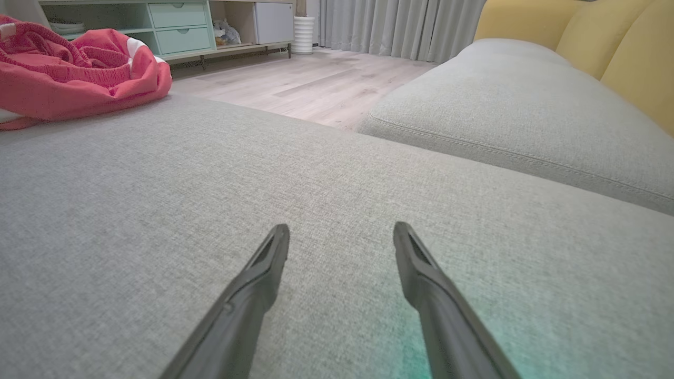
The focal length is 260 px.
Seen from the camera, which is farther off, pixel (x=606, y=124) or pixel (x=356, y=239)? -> Pixel (x=606, y=124), by depth.
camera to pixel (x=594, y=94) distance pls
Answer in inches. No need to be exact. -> Roughly 22 inches.
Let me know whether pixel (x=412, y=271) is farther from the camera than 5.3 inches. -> no
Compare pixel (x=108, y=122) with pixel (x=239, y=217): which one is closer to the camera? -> It's pixel (x=239, y=217).
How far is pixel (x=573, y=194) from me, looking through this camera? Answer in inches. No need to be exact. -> Looks like 8 inches.
